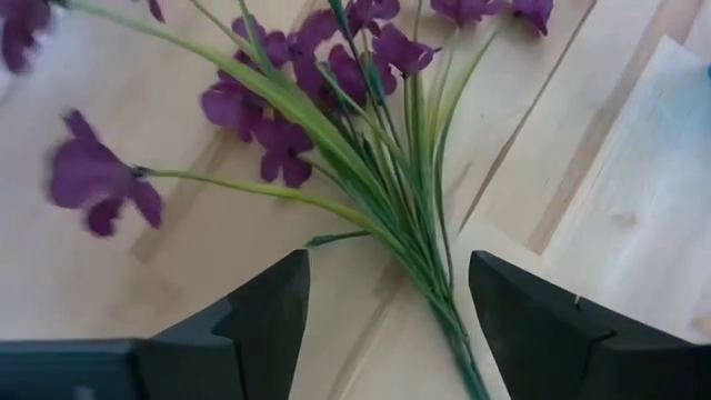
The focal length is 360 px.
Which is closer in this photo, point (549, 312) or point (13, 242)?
point (549, 312)

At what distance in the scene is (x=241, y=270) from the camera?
7.76 inches

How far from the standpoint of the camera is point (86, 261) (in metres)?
0.189

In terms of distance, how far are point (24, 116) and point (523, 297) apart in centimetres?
26.5

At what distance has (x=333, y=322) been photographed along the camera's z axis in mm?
196

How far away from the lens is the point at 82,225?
19.2 centimetres

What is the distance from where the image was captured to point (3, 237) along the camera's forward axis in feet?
0.613

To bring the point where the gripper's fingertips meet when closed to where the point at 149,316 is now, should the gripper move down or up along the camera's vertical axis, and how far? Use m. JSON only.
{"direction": "down", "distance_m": 0.040}

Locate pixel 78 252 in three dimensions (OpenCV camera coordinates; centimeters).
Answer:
(-14.9, 2.6, 19.0)

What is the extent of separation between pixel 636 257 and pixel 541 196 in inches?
2.65

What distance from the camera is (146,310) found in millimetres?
188

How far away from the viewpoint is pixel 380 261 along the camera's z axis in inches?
7.91

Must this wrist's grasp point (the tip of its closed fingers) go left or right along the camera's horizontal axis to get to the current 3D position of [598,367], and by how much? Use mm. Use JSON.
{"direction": "right", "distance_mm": 28}

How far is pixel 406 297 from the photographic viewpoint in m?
0.199

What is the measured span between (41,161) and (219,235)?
106mm

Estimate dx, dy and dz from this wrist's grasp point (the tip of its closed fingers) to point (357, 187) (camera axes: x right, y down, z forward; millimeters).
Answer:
(-11, -28, 78)

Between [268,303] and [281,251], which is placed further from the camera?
[281,251]

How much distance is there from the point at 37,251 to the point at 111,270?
0.129 ft

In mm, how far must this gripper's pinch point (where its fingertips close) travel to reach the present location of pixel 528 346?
44

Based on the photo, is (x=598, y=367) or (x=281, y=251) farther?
(x=281, y=251)

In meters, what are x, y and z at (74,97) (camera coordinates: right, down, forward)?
(-0.164, -0.062, 0.206)

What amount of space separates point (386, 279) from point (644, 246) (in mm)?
158

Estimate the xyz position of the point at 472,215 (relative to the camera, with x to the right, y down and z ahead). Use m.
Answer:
(0.066, 0.006, 0.209)

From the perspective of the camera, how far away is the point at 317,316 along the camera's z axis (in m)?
0.196
